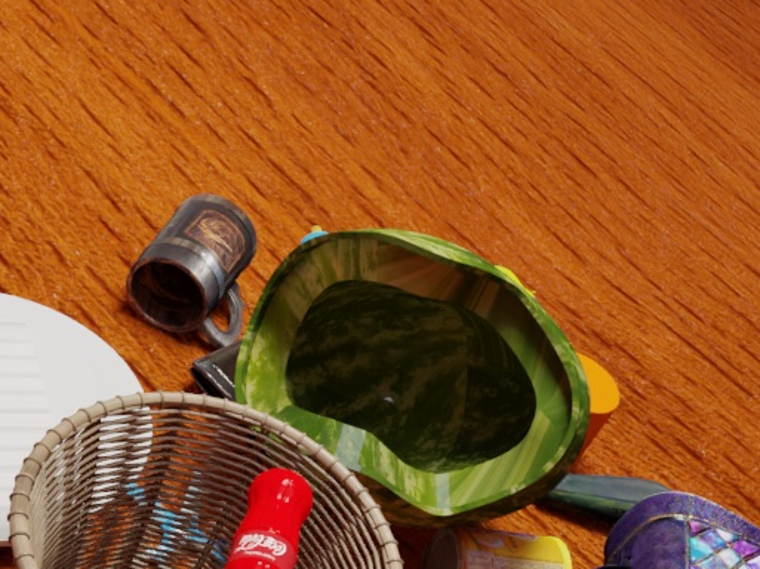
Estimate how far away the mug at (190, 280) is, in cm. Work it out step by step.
Opposite edges: (220, 196), (171, 332)
True span ≈ 12.5 cm
Span in the image = √((220 − 171)² + (332 − 196)²) = 145 px
Focal length ≈ 1360 px
Distance = focal length × true span ÷ span in the image = 1360 × 12.5 ÷ 145 = 117.2 cm
